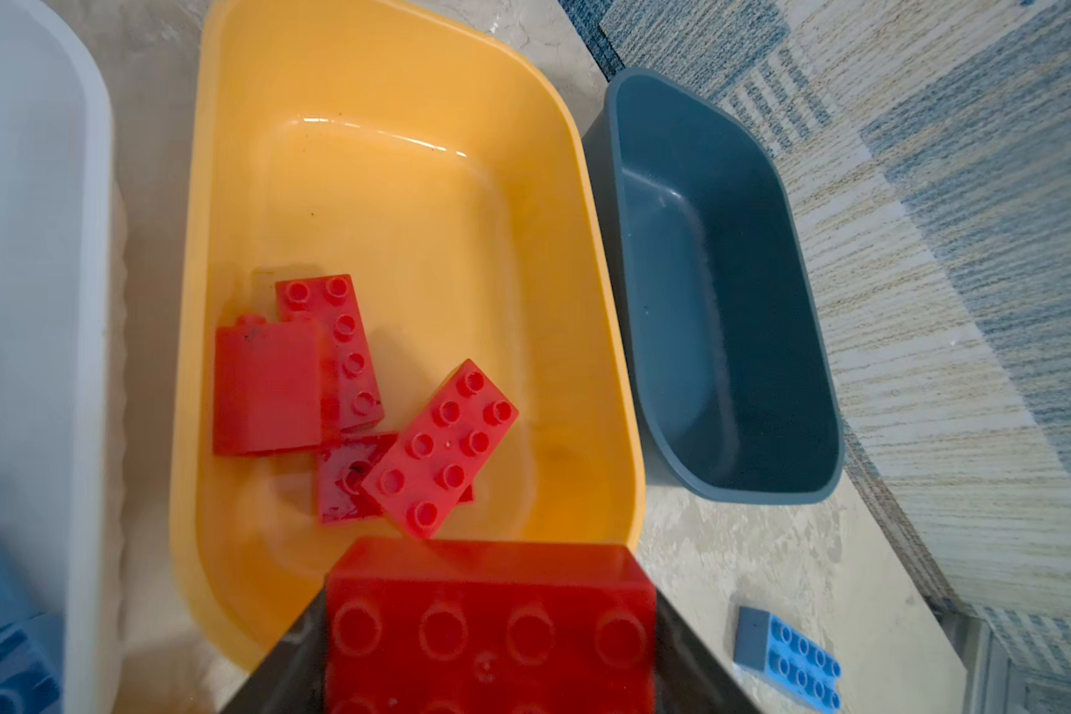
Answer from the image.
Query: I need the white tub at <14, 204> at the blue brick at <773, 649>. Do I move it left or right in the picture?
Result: right
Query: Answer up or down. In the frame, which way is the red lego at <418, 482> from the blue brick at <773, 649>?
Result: up
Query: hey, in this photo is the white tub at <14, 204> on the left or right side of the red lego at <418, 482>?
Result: left
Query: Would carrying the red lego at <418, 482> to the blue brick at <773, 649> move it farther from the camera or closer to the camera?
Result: farther
